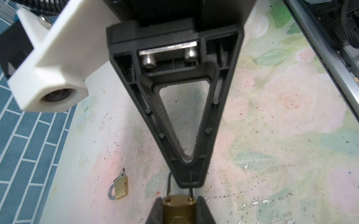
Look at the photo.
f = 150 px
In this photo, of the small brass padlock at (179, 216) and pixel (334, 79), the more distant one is pixel (334, 79).
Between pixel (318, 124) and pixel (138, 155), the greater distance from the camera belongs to pixel (138, 155).
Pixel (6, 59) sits 8.9 cm from the camera.
